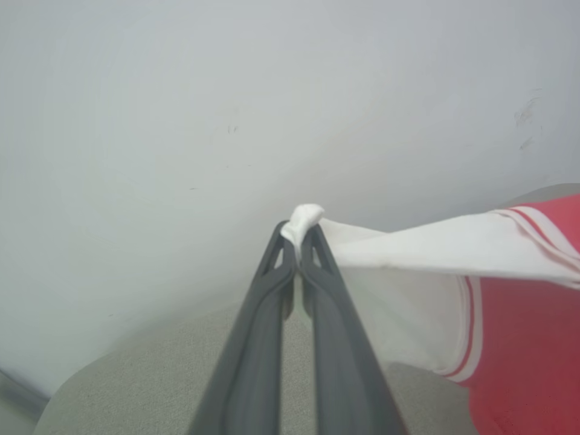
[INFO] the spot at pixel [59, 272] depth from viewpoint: 58.8 cm.
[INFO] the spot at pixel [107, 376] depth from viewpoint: 44.1 cm.
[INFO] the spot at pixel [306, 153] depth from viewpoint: 59.2 cm.
